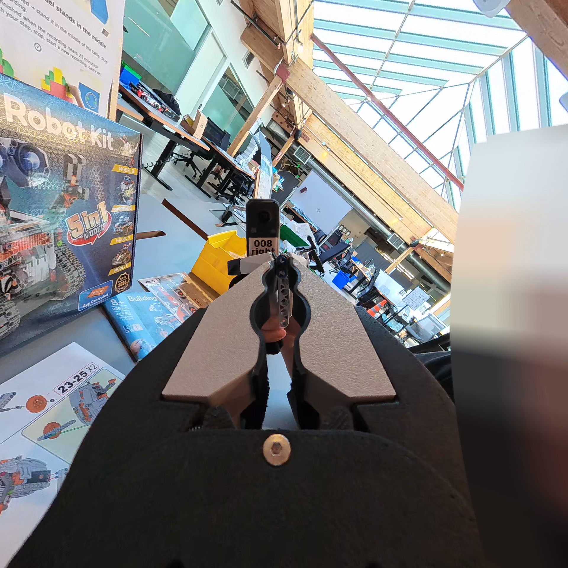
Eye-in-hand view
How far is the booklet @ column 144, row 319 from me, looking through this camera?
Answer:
~376 mm.
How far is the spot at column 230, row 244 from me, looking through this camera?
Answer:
~743 mm.
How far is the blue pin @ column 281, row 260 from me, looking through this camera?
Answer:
~144 mm.
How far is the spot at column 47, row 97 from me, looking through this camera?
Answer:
~192 mm.
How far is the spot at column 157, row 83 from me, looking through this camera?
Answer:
~4730 mm.
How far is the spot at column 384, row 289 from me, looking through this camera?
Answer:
~4489 mm.
